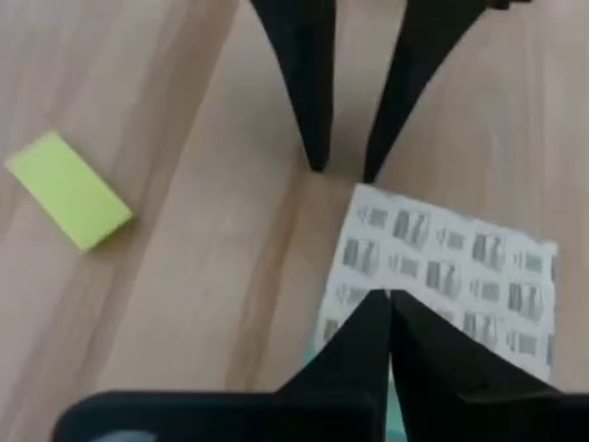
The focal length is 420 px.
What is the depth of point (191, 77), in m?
0.17
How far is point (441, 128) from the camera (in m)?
0.17
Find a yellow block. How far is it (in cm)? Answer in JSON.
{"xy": [81, 204], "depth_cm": 14.0}
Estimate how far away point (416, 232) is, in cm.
15.3
